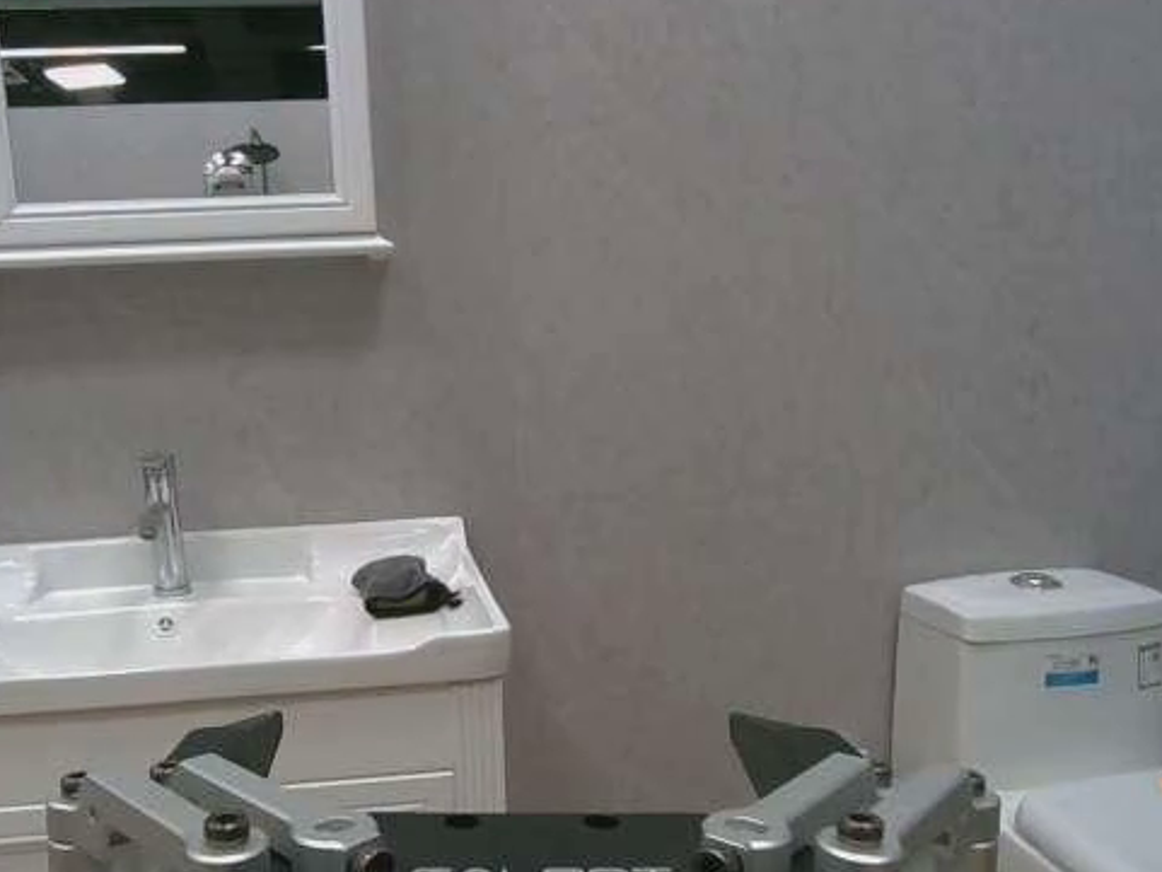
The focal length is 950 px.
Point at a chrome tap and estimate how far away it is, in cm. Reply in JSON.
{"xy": [160, 530], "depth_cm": 125.3}
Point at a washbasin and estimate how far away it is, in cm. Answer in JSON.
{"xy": [35, 626], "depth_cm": 121.2}
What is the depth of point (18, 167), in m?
1.149
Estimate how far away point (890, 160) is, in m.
1.353
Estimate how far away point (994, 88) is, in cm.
135.0
